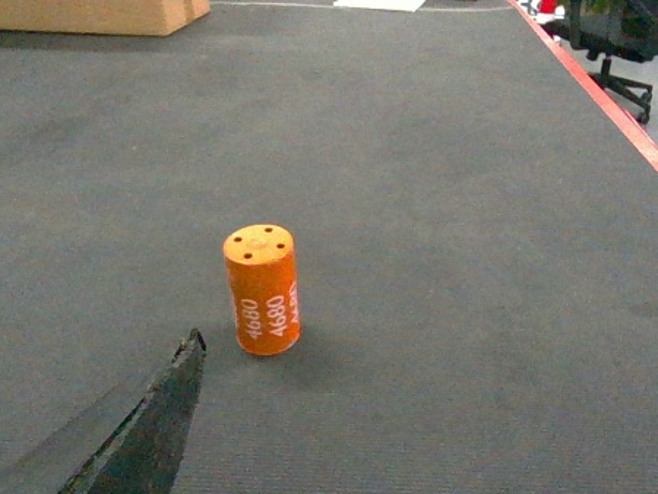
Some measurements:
measured depth of pixel (241, 233) = 0.40 meters
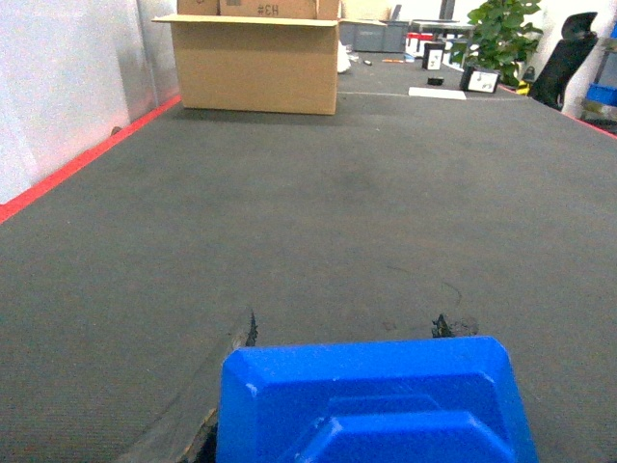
measured depth of pixel (300, 249) = 0.53 meters
